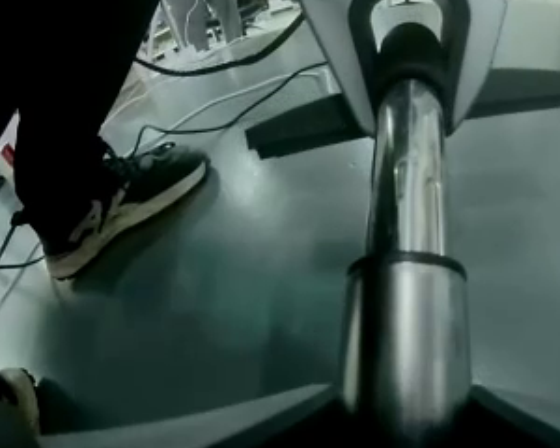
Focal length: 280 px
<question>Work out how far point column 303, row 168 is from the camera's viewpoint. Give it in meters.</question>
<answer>Looks like 0.383 m.</answer>
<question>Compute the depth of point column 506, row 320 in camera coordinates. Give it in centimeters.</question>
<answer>14.9 cm.</answer>
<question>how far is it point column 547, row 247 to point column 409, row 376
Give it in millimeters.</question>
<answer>208 mm or so.</answer>
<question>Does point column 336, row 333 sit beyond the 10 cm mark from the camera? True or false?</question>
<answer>true</answer>
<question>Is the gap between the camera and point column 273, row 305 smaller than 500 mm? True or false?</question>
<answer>true</answer>
